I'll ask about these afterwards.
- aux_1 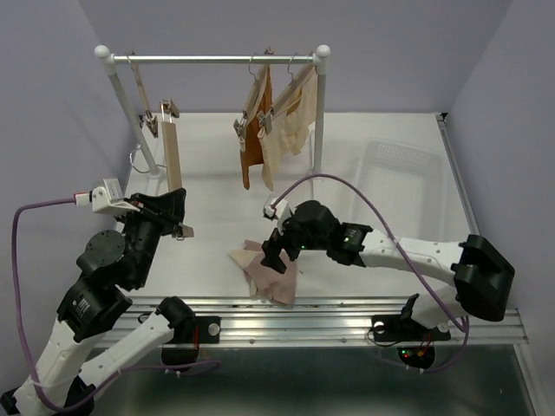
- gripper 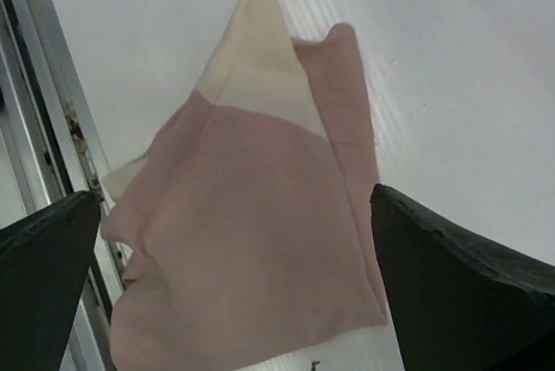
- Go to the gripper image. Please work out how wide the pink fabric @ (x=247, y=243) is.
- Around 14.5 cm across.
